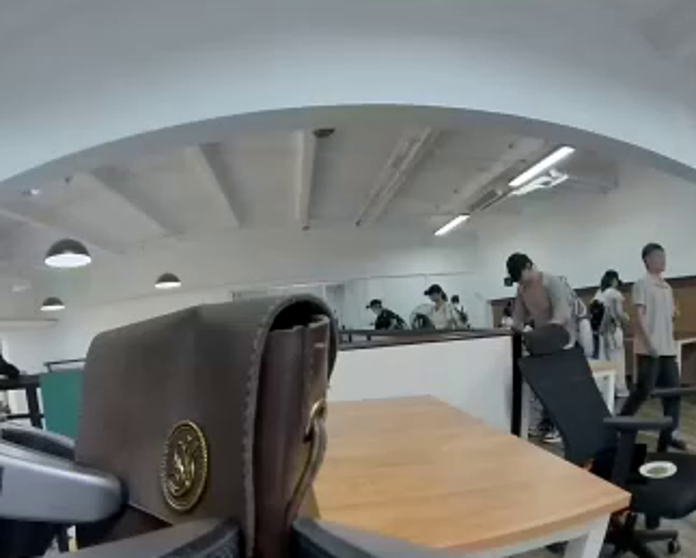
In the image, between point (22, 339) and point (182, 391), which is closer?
point (182, 391)

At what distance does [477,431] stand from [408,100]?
158.5 cm

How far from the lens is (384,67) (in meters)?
1.71

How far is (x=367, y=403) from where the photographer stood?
4.253ft

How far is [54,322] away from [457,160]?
27.712ft

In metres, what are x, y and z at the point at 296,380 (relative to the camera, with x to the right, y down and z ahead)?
(-0.016, 0.032, 0.101)

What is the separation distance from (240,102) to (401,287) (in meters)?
5.99

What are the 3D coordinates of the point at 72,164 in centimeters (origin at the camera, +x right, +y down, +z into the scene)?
(-149.9, -75.3, 147.2)

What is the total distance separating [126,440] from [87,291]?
25.402 feet

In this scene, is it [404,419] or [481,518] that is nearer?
[481,518]

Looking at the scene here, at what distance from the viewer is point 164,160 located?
4.23 metres

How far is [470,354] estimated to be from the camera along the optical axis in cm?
151.4

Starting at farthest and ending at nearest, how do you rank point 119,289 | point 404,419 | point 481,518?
point 119,289, point 404,419, point 481,518

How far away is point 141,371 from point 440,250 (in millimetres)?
7739

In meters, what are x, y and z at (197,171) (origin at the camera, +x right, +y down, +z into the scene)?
(-2.188, -1.722, 4.649)

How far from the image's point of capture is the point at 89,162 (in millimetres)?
1522

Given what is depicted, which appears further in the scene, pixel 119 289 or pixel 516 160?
pixel 119 289

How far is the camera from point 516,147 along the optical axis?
185.10 inches

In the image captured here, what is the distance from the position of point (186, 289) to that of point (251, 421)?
22.740ft

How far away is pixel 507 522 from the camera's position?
439 mm

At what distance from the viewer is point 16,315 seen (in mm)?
4202

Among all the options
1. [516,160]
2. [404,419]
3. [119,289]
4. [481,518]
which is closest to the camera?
[481,518]

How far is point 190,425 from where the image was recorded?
10.4 cm
